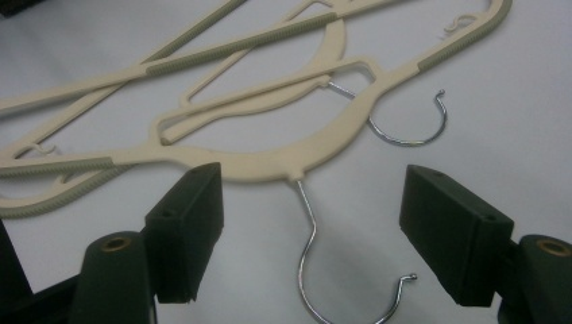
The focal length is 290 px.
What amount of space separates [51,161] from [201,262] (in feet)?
0.540

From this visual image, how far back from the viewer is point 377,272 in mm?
137

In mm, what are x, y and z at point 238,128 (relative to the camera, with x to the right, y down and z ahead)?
(-30, -22, 187)

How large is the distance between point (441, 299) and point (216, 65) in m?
0.201

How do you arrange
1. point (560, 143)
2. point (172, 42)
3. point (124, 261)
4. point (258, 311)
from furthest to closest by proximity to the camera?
point (172, 42)
point (560, 143)
point (258, 311)
point (124, 261)

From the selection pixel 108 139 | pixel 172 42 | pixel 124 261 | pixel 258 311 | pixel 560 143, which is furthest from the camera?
pixel 172 42

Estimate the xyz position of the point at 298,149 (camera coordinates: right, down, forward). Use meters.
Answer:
(0.008, -0.008, 0.172)

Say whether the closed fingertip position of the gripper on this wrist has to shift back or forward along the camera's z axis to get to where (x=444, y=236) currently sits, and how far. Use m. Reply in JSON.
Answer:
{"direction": "back", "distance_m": 0.035}

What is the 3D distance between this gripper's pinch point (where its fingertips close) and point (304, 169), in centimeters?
5.4

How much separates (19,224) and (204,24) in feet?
0.614

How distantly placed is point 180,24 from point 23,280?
0.208m

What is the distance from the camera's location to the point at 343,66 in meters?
0.200

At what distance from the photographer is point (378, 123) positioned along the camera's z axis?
7.01 inches

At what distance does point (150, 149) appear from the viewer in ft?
0.590

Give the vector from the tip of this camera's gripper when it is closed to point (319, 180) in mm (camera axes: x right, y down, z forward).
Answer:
(10, 1, 51)

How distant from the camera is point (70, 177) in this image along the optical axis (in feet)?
0.597

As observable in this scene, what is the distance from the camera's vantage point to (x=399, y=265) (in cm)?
13.8

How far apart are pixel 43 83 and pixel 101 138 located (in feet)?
0.290

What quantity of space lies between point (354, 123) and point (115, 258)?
0.479 ft

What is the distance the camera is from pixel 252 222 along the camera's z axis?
0.510 ft

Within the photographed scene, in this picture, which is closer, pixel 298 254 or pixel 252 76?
pixel 298 254

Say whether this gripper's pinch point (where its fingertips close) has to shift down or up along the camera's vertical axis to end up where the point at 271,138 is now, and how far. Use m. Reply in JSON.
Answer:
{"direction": "up", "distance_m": 0.024}

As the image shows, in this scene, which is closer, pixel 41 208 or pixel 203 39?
pixel 41 208

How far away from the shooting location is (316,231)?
14.9 centimetres

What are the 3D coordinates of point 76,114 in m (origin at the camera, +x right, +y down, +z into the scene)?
(-0.147, -0.035, 0.205)

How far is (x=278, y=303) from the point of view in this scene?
135 millimetres

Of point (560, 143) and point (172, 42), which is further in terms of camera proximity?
point (172, 42)
